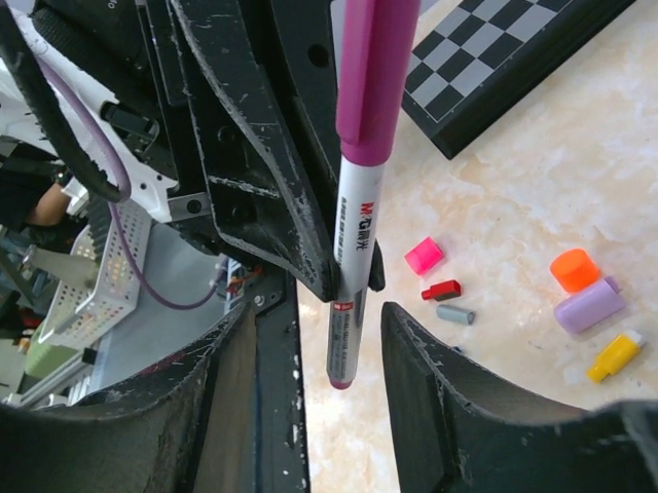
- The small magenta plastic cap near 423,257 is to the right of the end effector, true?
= yes
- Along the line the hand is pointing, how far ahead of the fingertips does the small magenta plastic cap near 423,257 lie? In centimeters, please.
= 18.4
